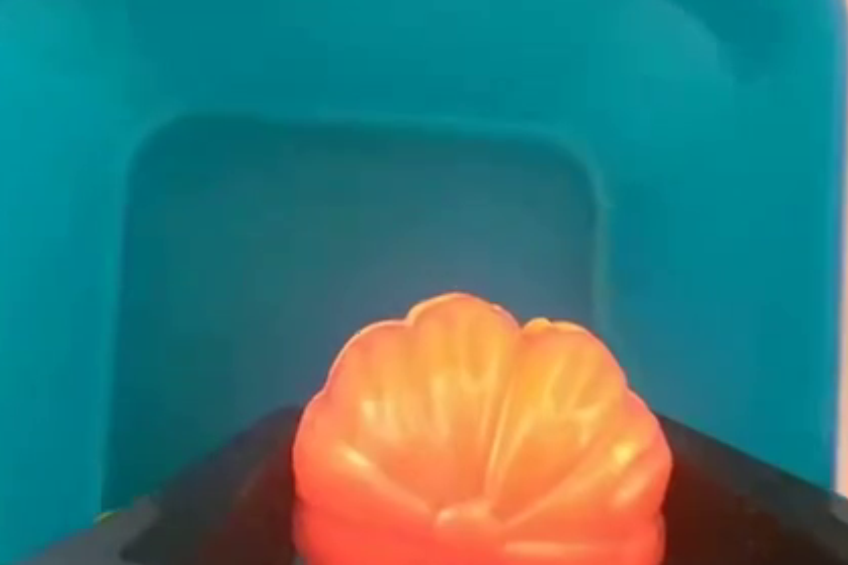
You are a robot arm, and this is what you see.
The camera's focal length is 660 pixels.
### If I poke the shallow teal-blue plastic container at (179, 169) on its right side, will it slide toward the centre of the photo?
No

### Which side of the image centre has room free of the shallow teal-blue plastic container at (179, 169), right or left?
Right

